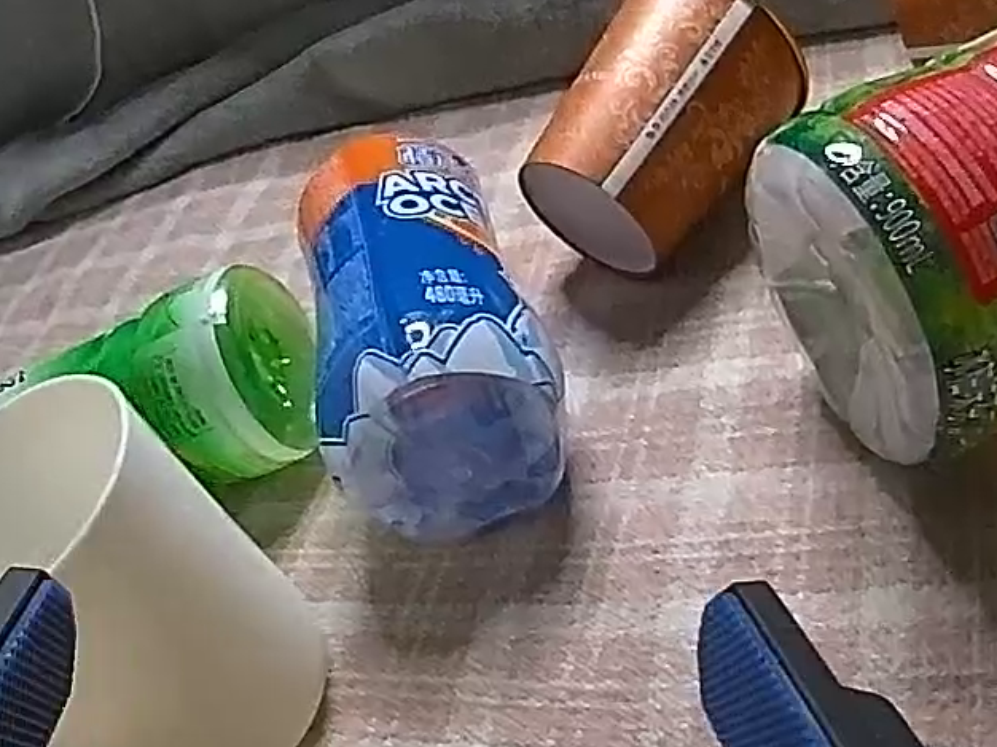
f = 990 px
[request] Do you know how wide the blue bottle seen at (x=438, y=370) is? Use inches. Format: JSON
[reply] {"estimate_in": 2.2}
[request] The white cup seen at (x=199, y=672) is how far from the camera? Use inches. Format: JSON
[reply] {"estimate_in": 8.3}
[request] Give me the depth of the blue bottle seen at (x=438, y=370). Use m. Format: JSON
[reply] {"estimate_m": 0.227}
